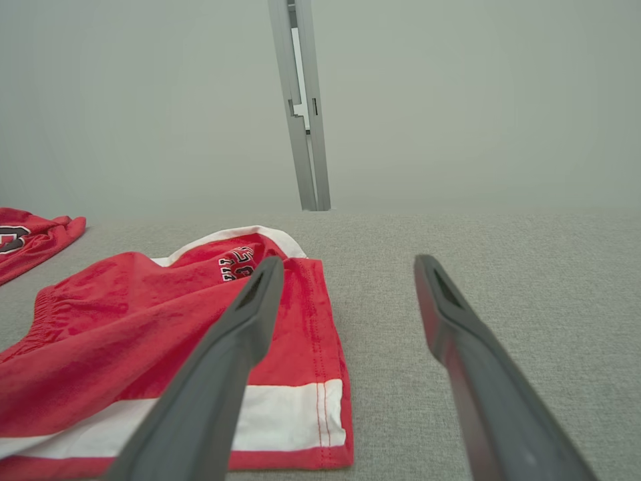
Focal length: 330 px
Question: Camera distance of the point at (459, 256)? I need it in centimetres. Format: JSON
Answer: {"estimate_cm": 34.6}

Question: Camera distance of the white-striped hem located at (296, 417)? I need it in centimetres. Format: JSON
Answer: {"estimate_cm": 20.1}

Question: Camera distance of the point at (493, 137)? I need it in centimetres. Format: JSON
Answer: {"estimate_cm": 67.5}

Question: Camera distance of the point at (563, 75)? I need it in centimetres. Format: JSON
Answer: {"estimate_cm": 60.0}

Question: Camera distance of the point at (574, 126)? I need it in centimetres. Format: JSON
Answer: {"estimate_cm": 63.6}

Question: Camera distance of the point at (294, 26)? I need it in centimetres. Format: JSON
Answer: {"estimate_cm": 65.8}

